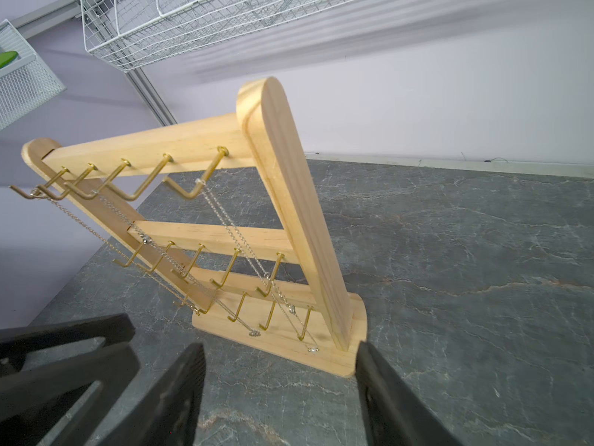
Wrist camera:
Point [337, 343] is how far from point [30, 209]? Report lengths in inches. 26.7 in
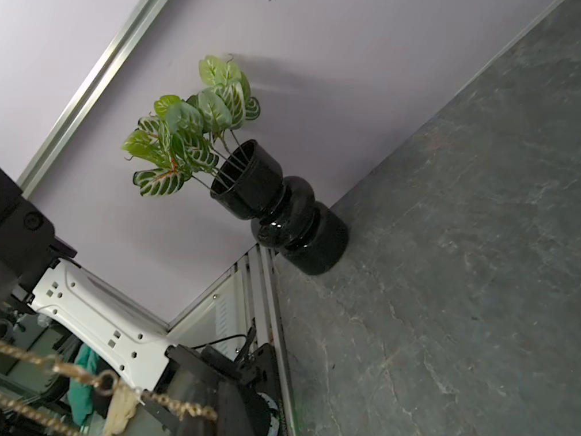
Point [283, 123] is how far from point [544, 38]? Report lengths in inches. 12.7 in
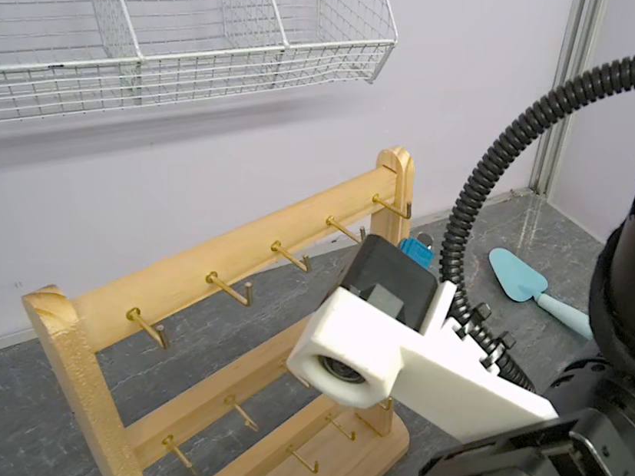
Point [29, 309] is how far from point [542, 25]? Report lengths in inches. 30.9 in
